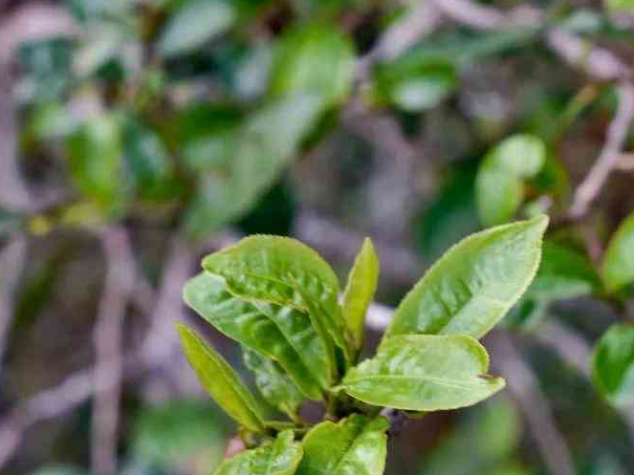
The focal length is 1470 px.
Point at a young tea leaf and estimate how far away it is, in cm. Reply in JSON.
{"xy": [425, 374], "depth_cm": 26.7}
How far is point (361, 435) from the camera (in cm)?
27.3
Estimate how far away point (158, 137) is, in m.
0.462
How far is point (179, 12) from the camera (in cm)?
46.5
